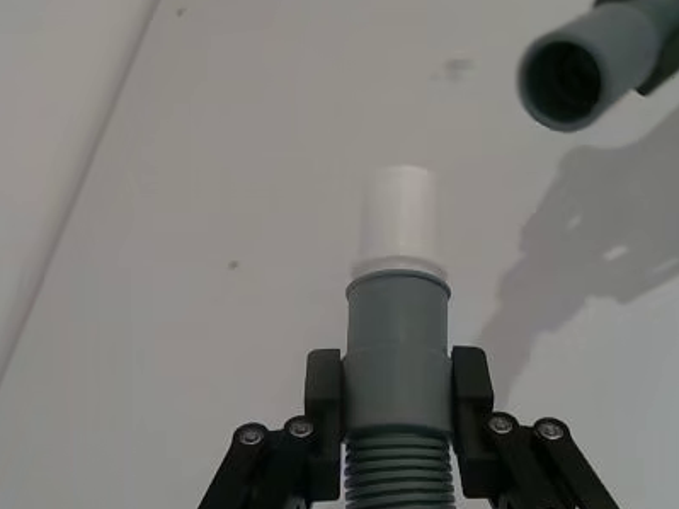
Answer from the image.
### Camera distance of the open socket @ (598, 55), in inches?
About 7 in.

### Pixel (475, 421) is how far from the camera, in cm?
About 15 cm.

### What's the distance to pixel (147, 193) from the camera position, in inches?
About 17 in.

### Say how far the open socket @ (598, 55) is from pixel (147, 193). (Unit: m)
About 0.32 m.

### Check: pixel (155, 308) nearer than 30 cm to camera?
No.

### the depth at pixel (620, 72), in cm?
About 18 cm.

